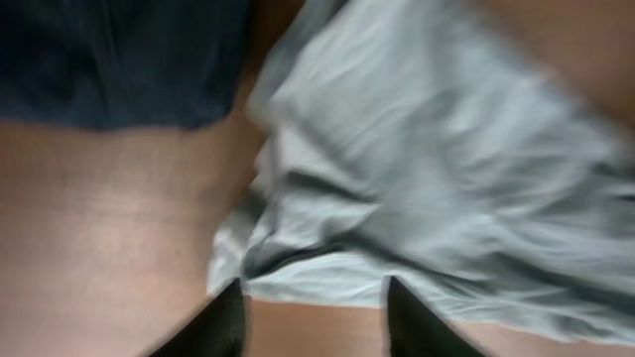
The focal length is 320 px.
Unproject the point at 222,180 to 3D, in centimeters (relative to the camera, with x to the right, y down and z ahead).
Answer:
(-6.3, 0.1, 20.9)

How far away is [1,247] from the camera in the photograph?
0.239 m

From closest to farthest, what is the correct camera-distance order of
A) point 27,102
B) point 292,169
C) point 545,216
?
1. point 27,102
2. point 292,169
3. point 545,216

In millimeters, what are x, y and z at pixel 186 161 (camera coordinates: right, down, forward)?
(-84, -11, 202)

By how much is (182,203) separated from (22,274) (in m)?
0.158

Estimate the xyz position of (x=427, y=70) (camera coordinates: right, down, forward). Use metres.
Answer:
(0.058, -0.058, 0.173)

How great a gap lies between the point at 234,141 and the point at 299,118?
0.043 m

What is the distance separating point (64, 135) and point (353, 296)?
220mm

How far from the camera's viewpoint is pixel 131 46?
0.122 m

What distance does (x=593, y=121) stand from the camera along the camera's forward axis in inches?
7.37

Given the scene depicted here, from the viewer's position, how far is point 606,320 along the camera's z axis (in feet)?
0.832

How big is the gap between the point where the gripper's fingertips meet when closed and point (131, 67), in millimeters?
111

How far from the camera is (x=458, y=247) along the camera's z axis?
0.752 ft

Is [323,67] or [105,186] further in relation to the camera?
[105,186]

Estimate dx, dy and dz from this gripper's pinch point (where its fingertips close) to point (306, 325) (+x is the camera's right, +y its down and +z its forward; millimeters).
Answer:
(-11, 96, 189)

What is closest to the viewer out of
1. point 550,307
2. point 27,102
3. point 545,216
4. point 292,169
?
point 27,102

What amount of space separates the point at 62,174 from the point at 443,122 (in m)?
0.242

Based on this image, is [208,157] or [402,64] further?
[208,157]

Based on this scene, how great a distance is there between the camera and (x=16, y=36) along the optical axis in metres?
0.136

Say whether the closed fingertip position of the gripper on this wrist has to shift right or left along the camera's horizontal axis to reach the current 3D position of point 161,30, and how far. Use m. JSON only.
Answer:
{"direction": "left", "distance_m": 0.059}

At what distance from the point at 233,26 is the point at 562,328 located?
1.078 ft

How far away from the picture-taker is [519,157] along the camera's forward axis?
0.653ft

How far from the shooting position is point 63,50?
138mm

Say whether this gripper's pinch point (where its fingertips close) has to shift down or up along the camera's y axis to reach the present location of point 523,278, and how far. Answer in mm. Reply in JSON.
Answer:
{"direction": "down", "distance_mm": 42}

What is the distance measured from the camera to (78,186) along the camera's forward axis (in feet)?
0.694

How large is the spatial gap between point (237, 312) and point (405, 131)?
0.145m

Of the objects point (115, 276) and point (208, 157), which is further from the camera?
point (115, 276)
